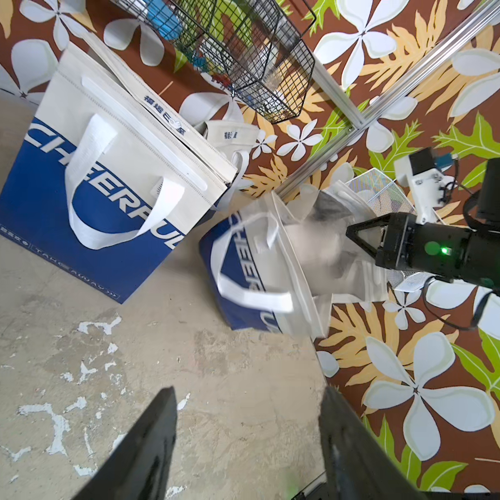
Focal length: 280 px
<question>Teleop check — nudging the hand 20 cm forward, would it still be short of the bag @ (106, 136)?
a. Yes
b. No</question>
<answer>a. Yes</answer>
<question>Relative to my gripper, is the bag @ (106, 136) on the left or the right?
a. left
b. right</question>
<answer>a. left</answer>
<question>Going by the picture from the wrist, should the gripper shift up or shift down to point at the bag @ (106, 136)?
a. down
b. up</question>
<answer>b. up</answer>
